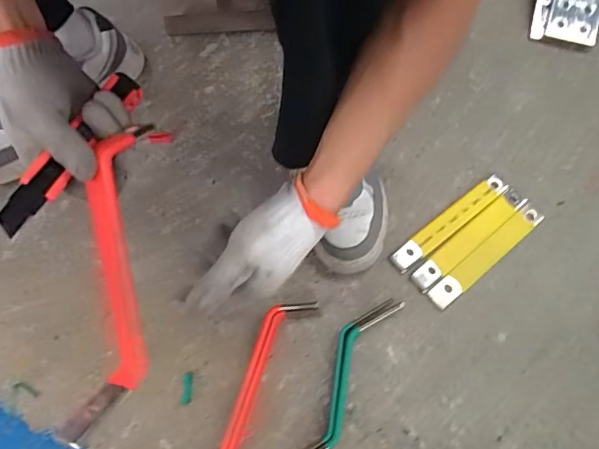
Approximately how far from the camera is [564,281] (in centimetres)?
50.1

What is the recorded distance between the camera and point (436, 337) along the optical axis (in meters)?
0.501

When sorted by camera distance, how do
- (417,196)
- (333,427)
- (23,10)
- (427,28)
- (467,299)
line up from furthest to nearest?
(417,196) → (467,299) → (333,427) → (23,10) → (427,28)

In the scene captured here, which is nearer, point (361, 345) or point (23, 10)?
point (23, 10)

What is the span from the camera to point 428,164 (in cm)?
57.3

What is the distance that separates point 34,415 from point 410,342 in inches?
17.12

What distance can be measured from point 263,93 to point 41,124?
0.354 metres

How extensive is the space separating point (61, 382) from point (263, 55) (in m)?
0.512

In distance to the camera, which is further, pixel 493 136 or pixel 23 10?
pixel 493 136

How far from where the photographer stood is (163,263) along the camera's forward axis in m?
0.574

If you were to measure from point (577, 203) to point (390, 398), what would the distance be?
0.347 m

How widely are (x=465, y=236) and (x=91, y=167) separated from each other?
413 mm

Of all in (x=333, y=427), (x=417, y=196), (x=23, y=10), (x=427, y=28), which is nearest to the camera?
(x=427, y=28)

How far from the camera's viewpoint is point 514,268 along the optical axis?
51.2cm

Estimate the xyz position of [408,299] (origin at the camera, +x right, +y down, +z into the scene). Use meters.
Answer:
(0.137, 0.093, 0.521)

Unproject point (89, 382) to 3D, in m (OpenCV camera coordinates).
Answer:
(-0.238, 0.183, 0.533)

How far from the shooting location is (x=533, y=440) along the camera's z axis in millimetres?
453

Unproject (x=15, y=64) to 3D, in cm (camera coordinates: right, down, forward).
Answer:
(-21.4, -12.3, 35.6)

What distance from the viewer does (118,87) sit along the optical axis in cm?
41.0

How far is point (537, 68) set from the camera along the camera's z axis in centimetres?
60.4

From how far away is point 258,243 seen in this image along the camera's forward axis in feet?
1.145

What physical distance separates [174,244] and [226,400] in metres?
0.205

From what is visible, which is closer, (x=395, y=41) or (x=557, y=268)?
(x=395, y=41)
